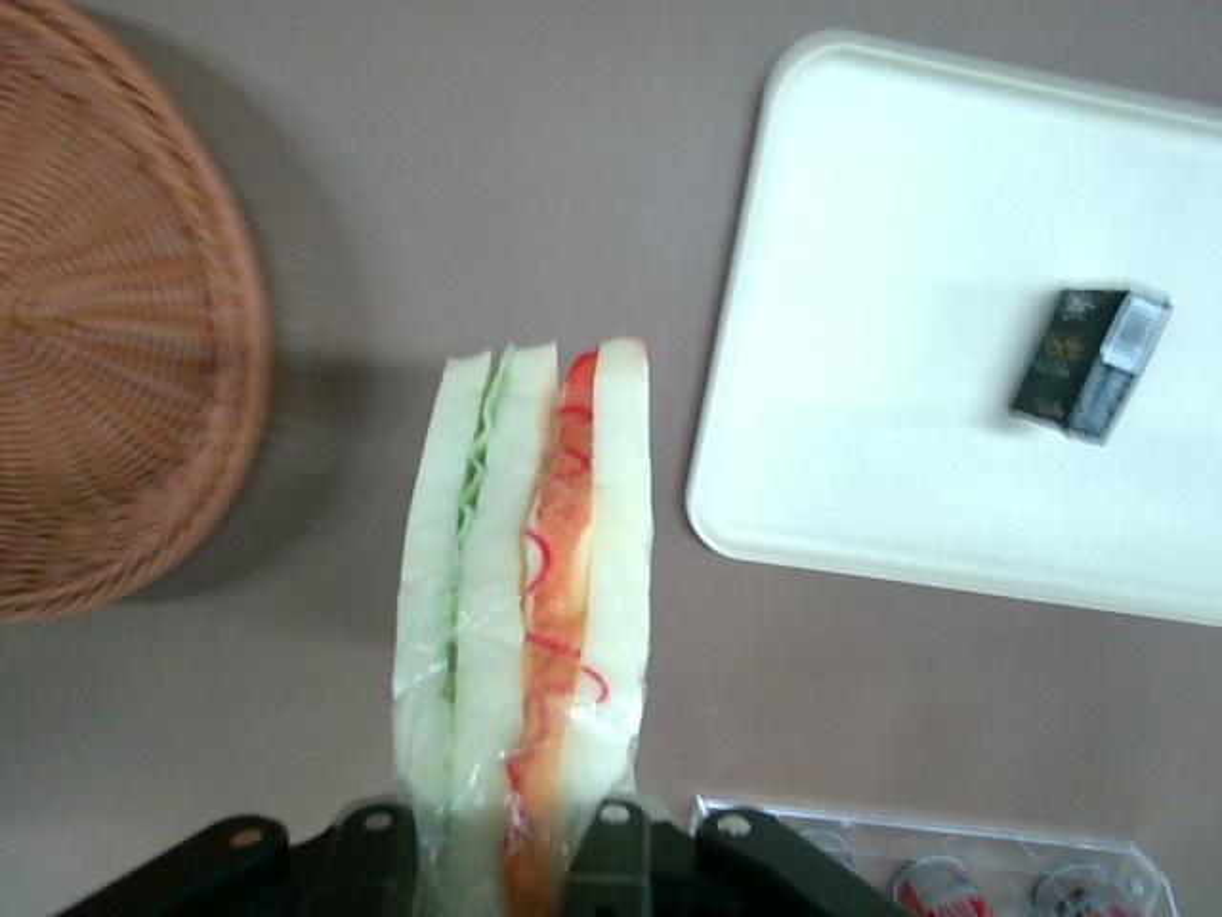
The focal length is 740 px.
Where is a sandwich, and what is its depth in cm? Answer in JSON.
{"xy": [522, 631], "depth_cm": 12.4}
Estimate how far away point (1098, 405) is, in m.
0.363
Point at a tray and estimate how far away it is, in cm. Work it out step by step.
Pixel: (898, 285)
Opposite edges: (949, 587), (1022, 73)
Apparent size = √((1022 − 949)² + (587 − 73)²) = 519 px
Real size ≈ 27.8 cm
Distance = focal length × real size / apparent size = 740 × 27.8 / 519 = 39.6 cm
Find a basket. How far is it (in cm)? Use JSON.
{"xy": [104, 325], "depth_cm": 36.2}
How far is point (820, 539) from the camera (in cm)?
42.7
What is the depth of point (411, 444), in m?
0.400
